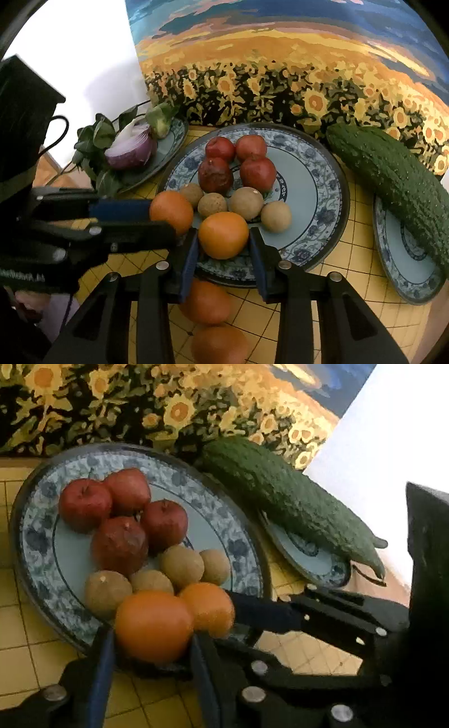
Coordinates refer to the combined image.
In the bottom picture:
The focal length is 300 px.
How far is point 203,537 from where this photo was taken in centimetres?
22.3

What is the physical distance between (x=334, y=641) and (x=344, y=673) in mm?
112

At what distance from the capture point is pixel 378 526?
458 mm

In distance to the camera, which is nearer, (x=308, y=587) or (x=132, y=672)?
(x=132, y=672)

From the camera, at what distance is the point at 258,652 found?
130 millimetres

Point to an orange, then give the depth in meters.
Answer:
(152, 625), 0.110 meters

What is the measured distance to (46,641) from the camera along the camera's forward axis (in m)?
0.121

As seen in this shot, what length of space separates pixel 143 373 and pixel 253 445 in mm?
124

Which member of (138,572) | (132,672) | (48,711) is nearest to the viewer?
(48,711)

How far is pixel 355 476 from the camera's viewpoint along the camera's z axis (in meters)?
0.413

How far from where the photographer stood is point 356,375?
0.286 m

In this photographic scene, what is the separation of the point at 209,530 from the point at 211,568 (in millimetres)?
53

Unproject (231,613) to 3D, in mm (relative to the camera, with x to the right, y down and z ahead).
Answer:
(4, 35, 151)

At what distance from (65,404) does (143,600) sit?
15.2 cm

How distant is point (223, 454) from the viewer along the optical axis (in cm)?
22.8

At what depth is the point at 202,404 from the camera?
231mm

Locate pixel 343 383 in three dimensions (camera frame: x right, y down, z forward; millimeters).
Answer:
(148, -183, 289)

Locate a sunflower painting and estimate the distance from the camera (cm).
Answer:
[65,376], 15.2 cm

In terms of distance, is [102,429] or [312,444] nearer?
[102,429]
